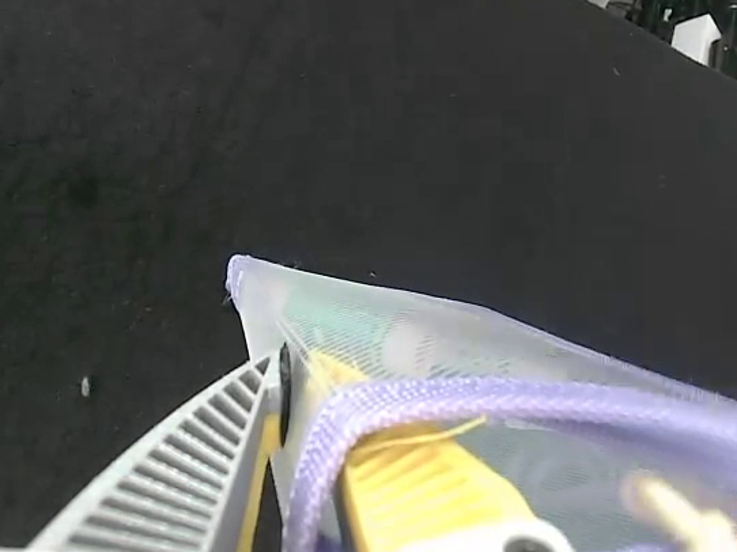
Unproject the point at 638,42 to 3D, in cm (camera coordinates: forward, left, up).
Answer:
(39.1, -16.9, 14.6)

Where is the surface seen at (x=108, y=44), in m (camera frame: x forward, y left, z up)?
(0.303, 0.129, 0.115)

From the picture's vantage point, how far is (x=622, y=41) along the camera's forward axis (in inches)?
15.25

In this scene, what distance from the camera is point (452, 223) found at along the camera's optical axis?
328mm

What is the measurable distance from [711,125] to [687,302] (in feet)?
0.390

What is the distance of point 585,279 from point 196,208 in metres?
0.209

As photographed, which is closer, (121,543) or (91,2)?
(121,543)

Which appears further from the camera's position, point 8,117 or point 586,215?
point 586,215

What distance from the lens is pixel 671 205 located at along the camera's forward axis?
0.367m

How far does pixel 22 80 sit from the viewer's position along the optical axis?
287 millimetres

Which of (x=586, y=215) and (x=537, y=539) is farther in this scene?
(x=586, y=215)

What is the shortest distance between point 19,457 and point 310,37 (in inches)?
9.66

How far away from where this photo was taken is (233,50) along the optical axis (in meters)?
0.320

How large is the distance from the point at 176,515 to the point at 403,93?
0.952 ft

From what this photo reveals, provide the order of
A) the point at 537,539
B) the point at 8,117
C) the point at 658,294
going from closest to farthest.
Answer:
the point at 537,539 < the point at 8,117 < the point at 658,294

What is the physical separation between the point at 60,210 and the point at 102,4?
0.110 meters

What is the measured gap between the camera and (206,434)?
0.343 feet

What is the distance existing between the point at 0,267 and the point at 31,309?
0.023 metres

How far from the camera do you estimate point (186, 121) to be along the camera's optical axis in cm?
30.4

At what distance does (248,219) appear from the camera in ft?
0.986

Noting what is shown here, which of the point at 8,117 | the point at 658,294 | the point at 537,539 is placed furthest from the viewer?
the point at 658,294

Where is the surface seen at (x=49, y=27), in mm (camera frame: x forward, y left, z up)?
(297, 155, 121)

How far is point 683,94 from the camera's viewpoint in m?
0.389
